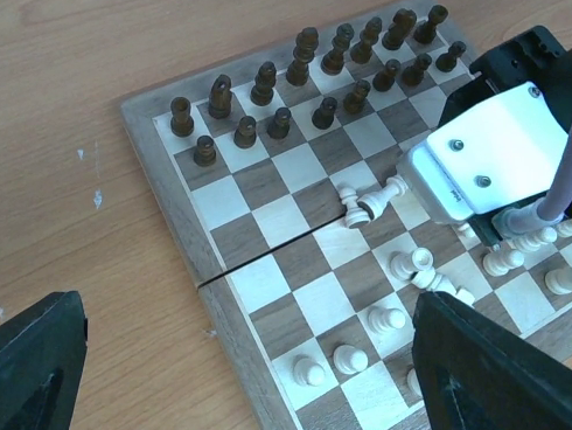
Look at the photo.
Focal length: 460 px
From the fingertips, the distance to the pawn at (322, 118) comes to ten inches.
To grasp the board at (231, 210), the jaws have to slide left.
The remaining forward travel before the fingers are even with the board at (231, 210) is seven inches.
